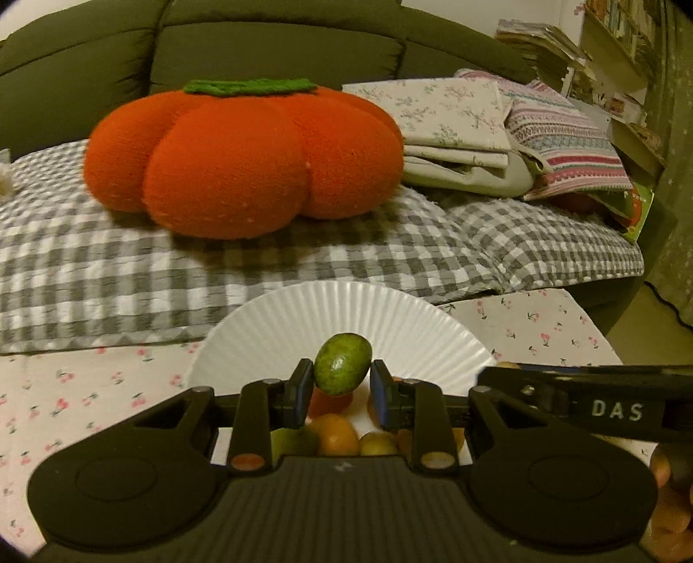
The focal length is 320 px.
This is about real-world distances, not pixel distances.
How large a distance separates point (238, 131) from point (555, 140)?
538 millimetres

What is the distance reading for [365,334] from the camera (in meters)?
0.245

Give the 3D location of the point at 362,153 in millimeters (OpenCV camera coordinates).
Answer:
(17, -114, 252)

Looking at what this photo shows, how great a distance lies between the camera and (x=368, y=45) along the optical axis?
58.5 centimetres

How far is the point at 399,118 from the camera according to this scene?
467mm

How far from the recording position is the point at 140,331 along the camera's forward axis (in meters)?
0.214

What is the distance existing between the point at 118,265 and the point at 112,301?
0.101 feet

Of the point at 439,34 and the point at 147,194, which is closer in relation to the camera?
the point at 147,194

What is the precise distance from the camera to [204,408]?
82 mm

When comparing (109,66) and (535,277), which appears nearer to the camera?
(535,277)

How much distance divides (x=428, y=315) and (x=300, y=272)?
0.110 m

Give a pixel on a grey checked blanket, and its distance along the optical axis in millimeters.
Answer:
(130, 269), 220 millimeters

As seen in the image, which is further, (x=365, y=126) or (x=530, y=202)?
(x=530, y=202)

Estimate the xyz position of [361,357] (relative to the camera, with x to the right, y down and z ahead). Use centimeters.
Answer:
(0.9, 3.1, 14.9)

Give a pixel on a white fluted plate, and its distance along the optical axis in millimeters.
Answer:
(303, 321), 238 millimeters

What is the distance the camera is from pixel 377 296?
25.7 centimetres

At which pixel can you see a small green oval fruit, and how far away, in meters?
(343,363), 0.145 meters

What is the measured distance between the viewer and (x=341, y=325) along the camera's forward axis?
24.5cm

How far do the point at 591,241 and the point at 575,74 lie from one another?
3.776 ft

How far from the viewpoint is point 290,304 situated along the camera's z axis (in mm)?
239

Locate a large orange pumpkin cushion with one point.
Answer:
(243,156)

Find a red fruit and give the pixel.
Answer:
[331,401]
